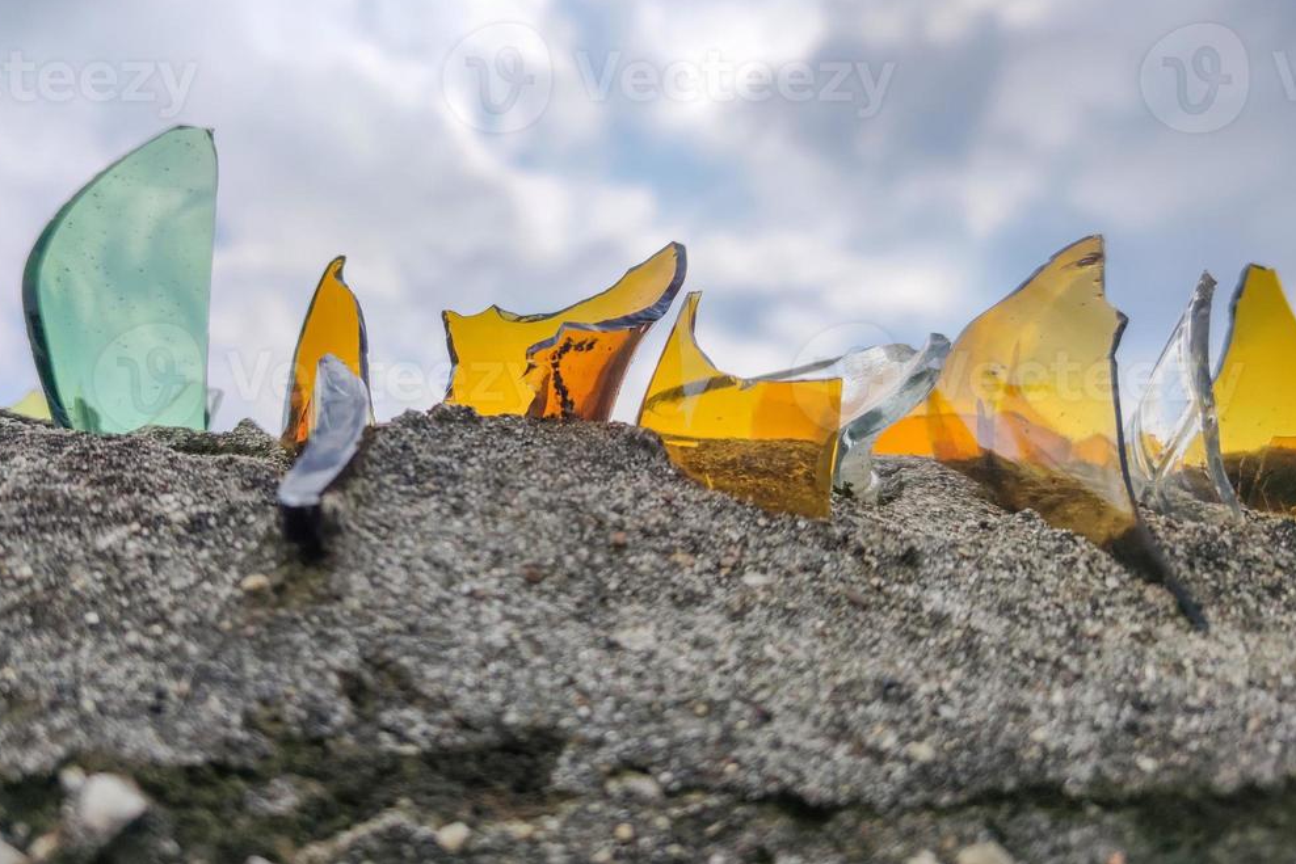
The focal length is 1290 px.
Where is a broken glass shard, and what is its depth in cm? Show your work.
Pixel: (1043, 412)
Edge pixels: (1009, 295), (1194, 620)
Apparent span = √((1194 − 1009)² + (620 − 295)²) = 374 px
Physical span ≈ 7.3 cm
Depth = focal length × physical span ÷ apparent span = 1290 × 7.3 ÷ 374 = 25.2 cm
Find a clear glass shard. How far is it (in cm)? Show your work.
Pixel: (130, 291)
Edge pixels: (99, 432), (167, 130)
Apparent span = √((167 − 99)² + (432 − 130)²) = 310 px
Physical span ≈ 7.2 cm
Depth = focal length × physical span ÷ apparent span = 1290 × 7.2 ÷ 310 = 30.0 cm
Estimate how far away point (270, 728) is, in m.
0.177
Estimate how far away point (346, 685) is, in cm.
18.3
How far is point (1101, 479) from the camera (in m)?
0.237
